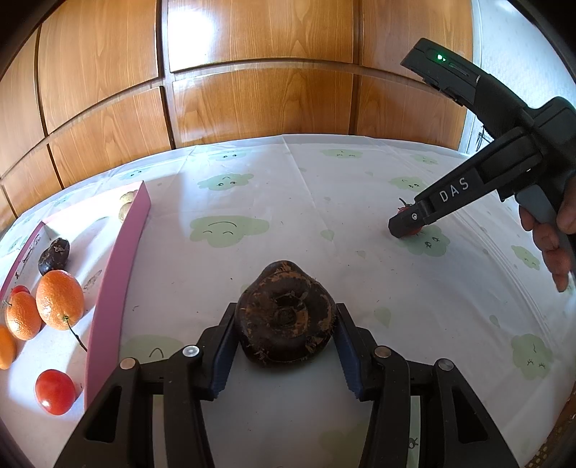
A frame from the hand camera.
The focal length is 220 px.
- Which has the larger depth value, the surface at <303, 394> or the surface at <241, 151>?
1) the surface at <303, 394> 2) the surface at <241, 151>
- 2
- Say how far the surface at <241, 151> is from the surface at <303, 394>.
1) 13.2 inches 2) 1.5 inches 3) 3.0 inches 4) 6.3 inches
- 1
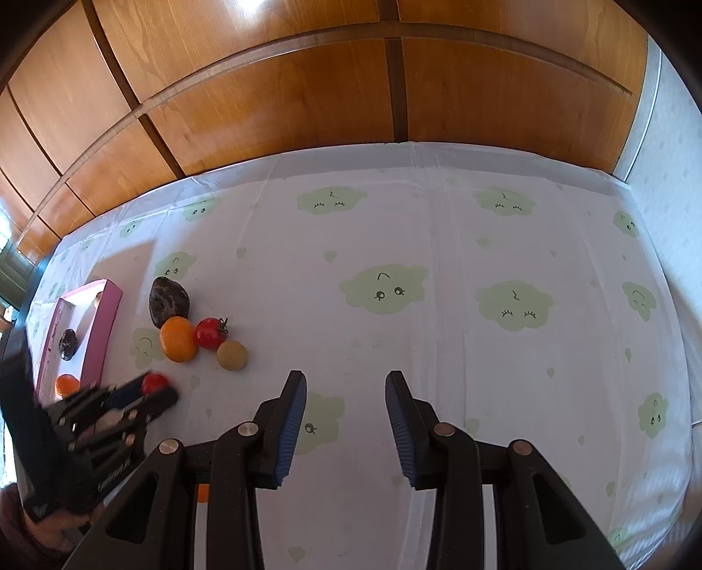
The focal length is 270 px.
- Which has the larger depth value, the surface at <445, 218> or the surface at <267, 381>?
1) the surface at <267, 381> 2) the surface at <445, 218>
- 2
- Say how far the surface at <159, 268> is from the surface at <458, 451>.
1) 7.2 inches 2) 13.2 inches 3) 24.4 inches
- 2
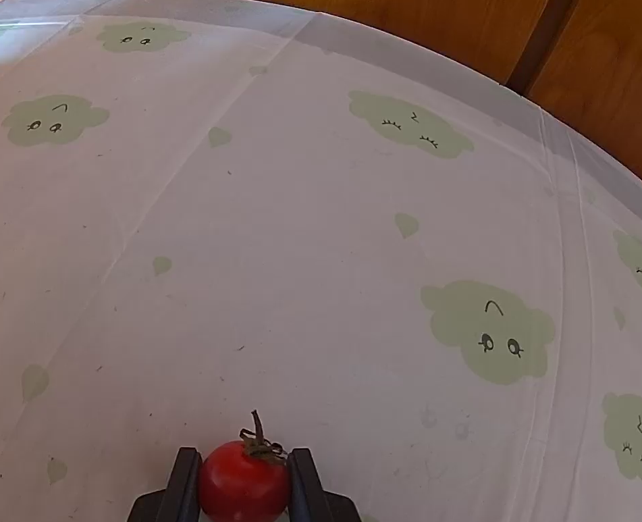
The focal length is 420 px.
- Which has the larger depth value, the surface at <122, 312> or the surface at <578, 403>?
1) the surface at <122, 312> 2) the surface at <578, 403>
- 2
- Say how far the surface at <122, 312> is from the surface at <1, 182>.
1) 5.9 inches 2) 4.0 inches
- 2
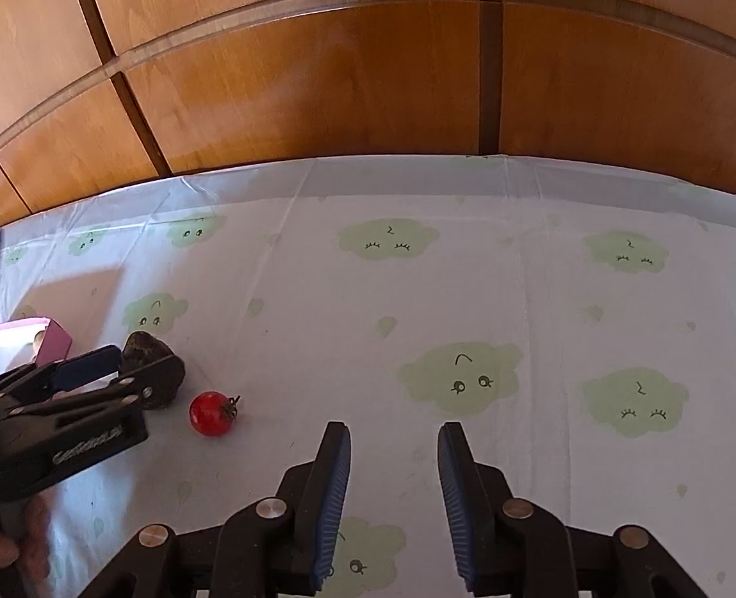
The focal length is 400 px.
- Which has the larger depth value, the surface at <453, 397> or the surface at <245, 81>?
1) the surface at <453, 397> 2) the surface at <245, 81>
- 2
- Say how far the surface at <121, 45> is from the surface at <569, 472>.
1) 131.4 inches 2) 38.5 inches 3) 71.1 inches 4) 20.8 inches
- 4
